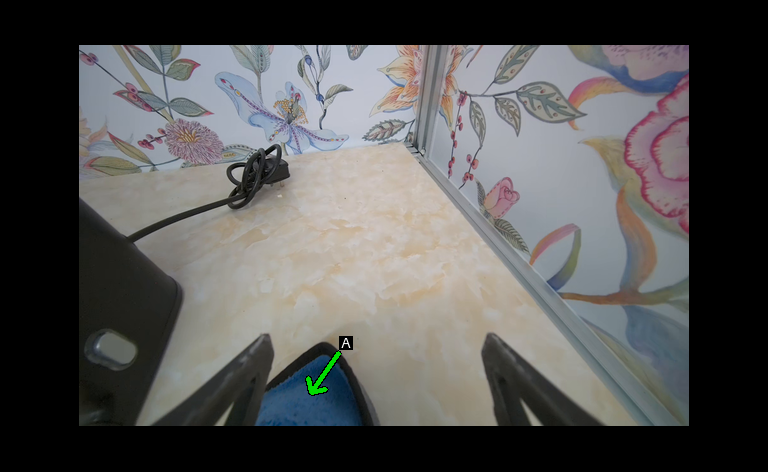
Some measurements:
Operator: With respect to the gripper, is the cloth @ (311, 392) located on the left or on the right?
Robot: Left.
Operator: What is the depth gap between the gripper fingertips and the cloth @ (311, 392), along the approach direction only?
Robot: 0.013 metres.
